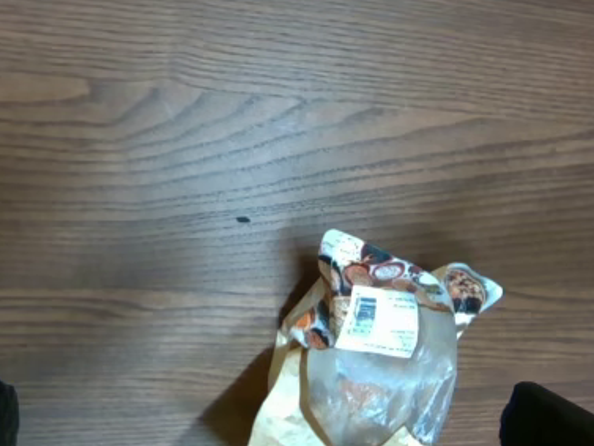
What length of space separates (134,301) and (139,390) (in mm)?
55

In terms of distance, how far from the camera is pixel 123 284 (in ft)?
0.984

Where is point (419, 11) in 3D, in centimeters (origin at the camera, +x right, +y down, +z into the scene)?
(8.2, -14.2, 35.1)

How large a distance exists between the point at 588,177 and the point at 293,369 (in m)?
0.269

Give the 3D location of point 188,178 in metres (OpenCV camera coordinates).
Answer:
(-0.067, -0.027, 0.309)

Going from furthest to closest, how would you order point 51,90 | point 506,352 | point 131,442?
point 506,352
point 131,442
point 51,90

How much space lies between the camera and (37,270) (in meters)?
0.284

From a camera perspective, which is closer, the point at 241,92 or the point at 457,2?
the point at 241,92

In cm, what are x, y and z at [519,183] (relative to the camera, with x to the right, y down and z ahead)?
(15.9, -2.8, 38.1)

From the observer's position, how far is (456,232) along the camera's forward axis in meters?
0.368

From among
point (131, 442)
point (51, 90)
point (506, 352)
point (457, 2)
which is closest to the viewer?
point (51, 90)

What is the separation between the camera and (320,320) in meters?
0.299

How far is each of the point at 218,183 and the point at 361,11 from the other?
0.147 m

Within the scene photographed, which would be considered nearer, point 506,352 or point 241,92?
point 241,92

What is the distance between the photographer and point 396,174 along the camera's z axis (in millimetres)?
351

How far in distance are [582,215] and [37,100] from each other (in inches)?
15.21

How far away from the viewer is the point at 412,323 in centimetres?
30.3

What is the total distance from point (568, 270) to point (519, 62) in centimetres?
15.8

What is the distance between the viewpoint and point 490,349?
38.2cm

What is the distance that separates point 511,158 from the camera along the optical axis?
0.378m

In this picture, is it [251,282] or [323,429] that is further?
[251,282]

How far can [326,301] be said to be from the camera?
0.979ft

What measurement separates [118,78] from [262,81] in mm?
87
